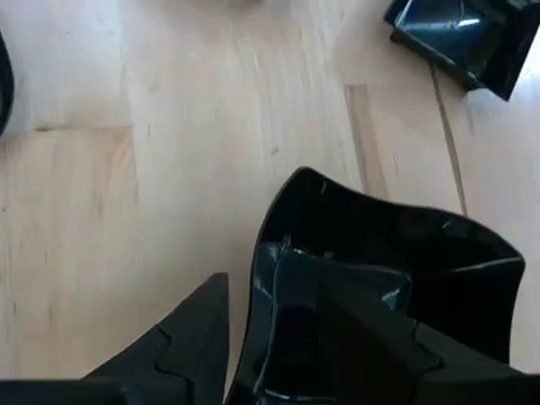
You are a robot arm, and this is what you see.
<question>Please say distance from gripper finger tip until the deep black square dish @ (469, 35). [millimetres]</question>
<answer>150 millimetres</answer>
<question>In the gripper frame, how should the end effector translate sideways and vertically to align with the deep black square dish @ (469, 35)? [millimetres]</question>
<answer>right by 88 millimetres, up by 71 millimetres</answer>
